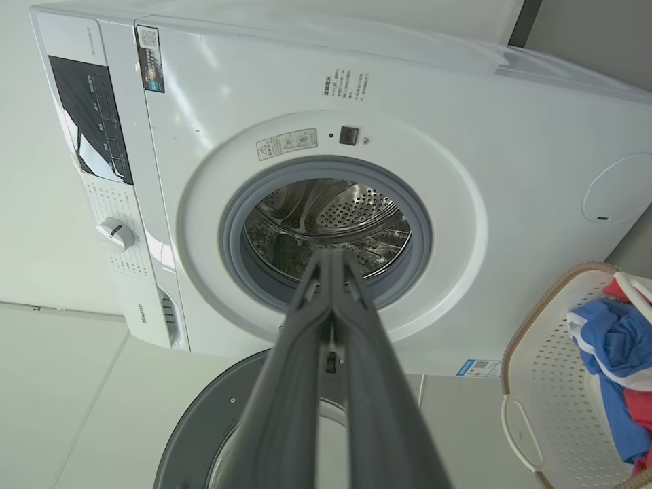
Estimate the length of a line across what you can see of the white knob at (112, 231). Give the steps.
Physical span ≈ 5.3 cm
Edges: (103, 221), (127, 248)
Apparent span = sqrt((127 - 103)^2 + (248 - 221)^2) = 36 px
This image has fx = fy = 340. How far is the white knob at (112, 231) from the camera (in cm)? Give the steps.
Distance = focal length * physical span / apparent span = 340 * 5.3 / 36 = 50.1 cm
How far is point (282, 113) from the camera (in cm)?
38.8
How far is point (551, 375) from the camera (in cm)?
56.6
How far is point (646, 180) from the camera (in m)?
0.441
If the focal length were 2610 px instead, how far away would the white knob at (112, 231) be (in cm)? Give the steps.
Distance = focal length * physical span / apparent span = 2610 * 5.3 / 36 = 384.2 cm
